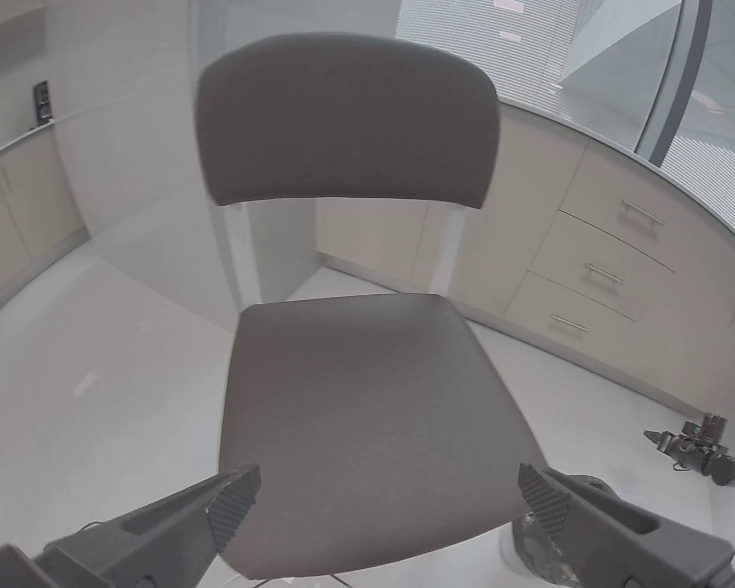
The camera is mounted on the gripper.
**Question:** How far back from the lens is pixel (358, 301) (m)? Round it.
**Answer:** It's roughly 0.45 m from the lens.

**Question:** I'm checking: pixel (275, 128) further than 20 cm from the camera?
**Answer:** yes

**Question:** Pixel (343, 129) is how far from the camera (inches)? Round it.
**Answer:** Roughly 12 in.

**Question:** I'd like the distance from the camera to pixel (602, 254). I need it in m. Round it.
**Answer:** 0.68 m.

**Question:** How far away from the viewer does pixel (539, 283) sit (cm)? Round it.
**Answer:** That's 83 cm.

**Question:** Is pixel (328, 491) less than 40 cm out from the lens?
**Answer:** yes

